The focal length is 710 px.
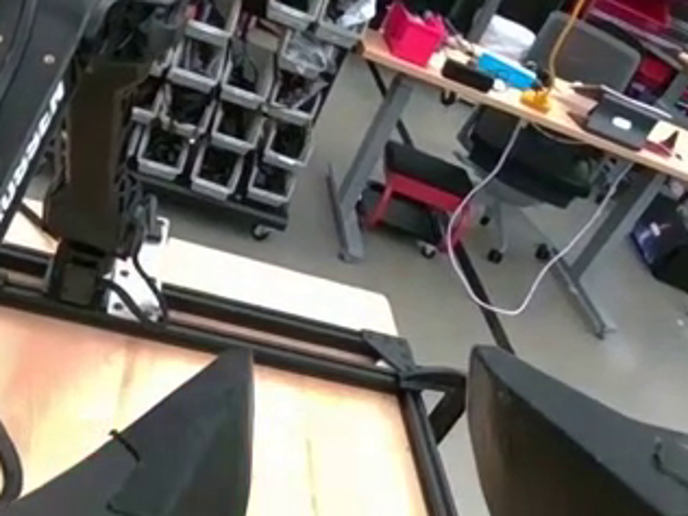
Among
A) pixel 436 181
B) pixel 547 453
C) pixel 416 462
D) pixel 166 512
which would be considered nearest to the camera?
pixel 166 512

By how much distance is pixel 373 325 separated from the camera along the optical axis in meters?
0.88

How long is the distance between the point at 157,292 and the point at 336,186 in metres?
2.47

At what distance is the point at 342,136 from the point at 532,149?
41.79 inches

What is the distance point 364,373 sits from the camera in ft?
2.54

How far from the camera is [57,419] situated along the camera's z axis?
57.7cm

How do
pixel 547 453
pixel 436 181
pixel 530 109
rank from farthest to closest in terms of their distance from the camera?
pixel 436 181 → pixel 530 109 → pixel 547 453

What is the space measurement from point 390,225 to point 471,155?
1.554 ft

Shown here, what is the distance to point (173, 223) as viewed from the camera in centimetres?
238.2

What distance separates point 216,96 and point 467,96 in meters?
0.82

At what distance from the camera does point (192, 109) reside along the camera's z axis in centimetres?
230.8

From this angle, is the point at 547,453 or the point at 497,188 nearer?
the point at 547,453

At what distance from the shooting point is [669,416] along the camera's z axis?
277.1 cm

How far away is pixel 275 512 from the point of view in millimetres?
597

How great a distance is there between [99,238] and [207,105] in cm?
175.8

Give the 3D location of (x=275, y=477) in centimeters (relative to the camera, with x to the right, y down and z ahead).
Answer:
(-6.2, 19.6, 62.7)

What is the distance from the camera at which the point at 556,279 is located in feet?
10.92

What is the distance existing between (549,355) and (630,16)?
315.4 cm

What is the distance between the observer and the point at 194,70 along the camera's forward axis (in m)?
2.21

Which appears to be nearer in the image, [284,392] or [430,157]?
[284,392]

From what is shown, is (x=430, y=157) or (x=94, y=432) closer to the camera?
(x=94, y=432)

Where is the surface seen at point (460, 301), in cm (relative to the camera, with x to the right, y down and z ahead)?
(45.0, 17.1, 281.6)

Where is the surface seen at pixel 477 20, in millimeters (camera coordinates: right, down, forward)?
(870, -1562, 4709)
